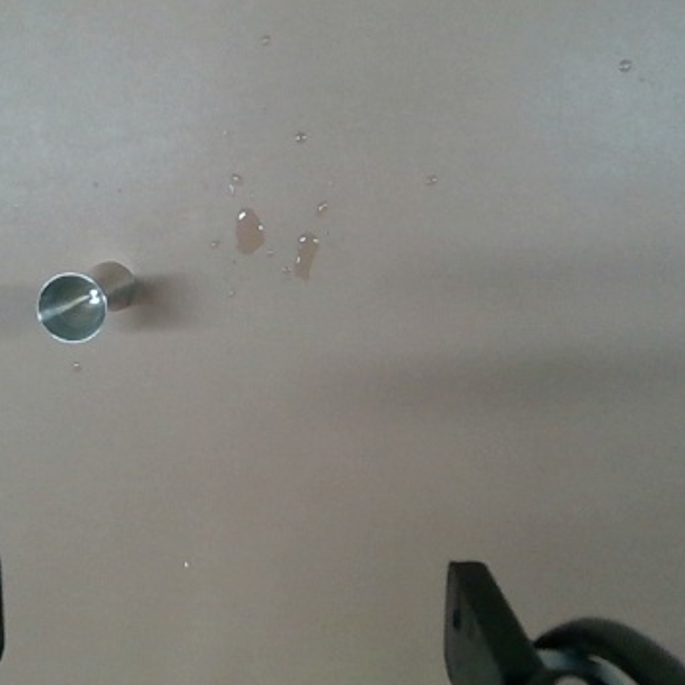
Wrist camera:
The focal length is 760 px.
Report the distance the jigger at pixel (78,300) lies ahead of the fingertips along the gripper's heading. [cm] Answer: 37.2
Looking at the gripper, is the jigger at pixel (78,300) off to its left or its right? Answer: left
